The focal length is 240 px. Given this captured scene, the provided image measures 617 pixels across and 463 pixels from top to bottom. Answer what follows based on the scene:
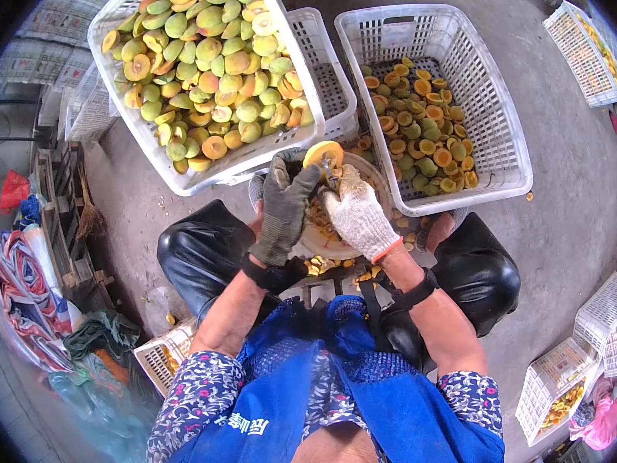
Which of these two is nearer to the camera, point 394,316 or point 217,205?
point 394,316

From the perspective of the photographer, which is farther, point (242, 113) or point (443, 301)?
point (242, 113)

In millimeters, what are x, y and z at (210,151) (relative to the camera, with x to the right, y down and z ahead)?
(-217, -178, 475)

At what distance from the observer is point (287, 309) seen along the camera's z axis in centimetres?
40.2

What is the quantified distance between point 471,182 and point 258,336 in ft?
2.311

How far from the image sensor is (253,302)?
12.74 inches

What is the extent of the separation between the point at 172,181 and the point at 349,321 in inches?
17.88

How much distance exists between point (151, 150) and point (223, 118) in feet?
0.585

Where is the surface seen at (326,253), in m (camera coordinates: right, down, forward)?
(0.045, 0.053, 0.578)

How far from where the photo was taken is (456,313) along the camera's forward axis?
0.811 ft

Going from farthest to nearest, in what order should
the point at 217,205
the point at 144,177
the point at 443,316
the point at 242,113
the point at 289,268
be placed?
1. the point at 144,177
2. the point at 217,205
3. the point at 242,113
4. the point at 289,268
5. the point at 443,316

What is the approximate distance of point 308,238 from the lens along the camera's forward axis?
614 millimetres

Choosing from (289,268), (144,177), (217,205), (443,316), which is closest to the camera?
(443,316)

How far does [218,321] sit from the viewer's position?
307 mm

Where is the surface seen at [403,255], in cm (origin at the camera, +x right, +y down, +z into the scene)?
(11.9, 2.9, 28.2)

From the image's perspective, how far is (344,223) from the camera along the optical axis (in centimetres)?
29.2

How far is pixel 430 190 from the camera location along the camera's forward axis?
61.5cm

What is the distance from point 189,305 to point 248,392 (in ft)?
0.779

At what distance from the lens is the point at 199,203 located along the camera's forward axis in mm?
851

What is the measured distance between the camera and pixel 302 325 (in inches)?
14.50

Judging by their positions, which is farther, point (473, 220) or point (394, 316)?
point (473, 220)

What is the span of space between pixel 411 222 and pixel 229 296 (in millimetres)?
610

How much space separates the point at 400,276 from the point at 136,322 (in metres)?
1.509
